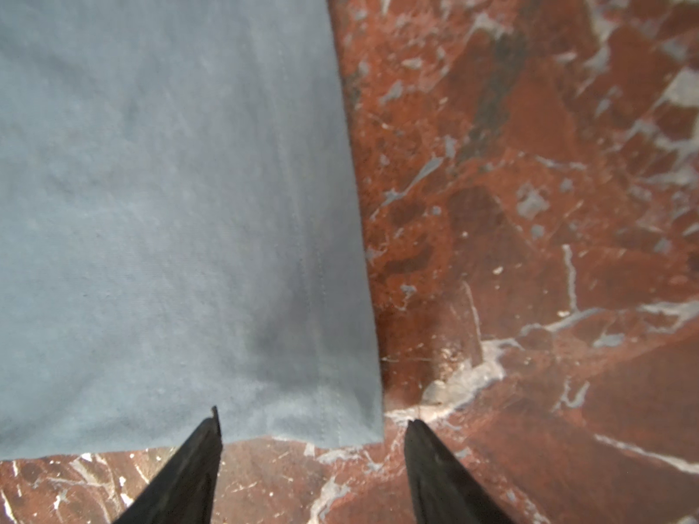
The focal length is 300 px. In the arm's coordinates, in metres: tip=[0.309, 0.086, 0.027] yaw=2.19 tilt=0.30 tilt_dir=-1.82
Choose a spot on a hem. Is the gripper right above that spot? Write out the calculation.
Hem: pixel (337, 408)
Spot straight below the gripper: (315, 397)
Error right in the picture ≈ 0.008 m
Error up in the picture ≈ -0.004 m
Picture right, in the arm's axes = (cos(yaw), sin(yaw)) = (cos(2.19), sin(2.19)) = (-0.580, 0.814)
Picture up, in the arm's axes = (-sin(yaw), cos(yaw)) = (-0.814, -0.580)
Move = error right · picture right + error up · picture up = 0.008 · (-0.580, 0.814) + (-0.004) · (-0.814, -0.580) = (-0.001, 0.009) m
New position = tip + move = (0.309, 0.086) + (-0.001, 0.009) = (0.308, 0.095) m
Distance to move = √((-0.001)² + 0.009²) = 0.009 m
Lined up (within 0.02 m)? 0.009 < 0.02, so yes
